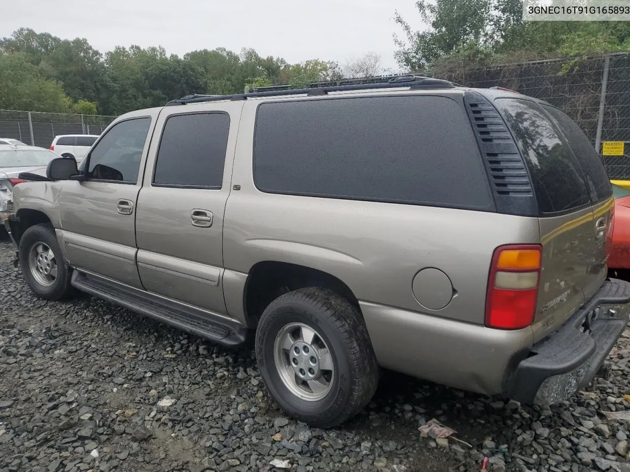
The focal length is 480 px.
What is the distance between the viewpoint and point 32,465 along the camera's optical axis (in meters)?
2.52

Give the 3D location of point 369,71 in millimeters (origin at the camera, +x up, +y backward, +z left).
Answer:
(7762, -22753, -2591)

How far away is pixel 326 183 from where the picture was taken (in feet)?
8.82

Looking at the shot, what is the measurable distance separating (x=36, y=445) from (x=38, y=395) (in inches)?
23.1

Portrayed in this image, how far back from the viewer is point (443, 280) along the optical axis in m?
2.19

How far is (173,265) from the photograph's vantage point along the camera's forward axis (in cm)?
342

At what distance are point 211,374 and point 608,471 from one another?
244cm

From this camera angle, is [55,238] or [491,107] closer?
[491,107]

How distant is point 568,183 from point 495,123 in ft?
1.84

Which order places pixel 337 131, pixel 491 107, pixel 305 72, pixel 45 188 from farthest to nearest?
pixel 305 72 > pixel 45 188 > pixel 337 131 > pixel 491 107

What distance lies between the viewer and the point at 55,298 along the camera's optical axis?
4751 mm

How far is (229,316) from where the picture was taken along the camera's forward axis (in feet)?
10.6

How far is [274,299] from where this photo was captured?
126 inches

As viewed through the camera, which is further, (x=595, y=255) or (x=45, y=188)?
(x=45, y=188)

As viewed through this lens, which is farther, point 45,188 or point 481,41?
point 481,41

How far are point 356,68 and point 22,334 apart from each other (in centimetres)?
2249

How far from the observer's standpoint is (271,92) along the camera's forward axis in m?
3.23

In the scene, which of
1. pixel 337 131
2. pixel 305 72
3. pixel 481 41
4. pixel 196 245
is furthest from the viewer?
pixel 305 72

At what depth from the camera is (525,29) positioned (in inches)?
565

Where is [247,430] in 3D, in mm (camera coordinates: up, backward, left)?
(-1122, -2779, 387)

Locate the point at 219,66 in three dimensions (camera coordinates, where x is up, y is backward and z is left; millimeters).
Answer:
(26518, -75287, 14962)

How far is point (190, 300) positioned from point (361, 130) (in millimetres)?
1745

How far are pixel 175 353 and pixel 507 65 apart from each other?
814 cm
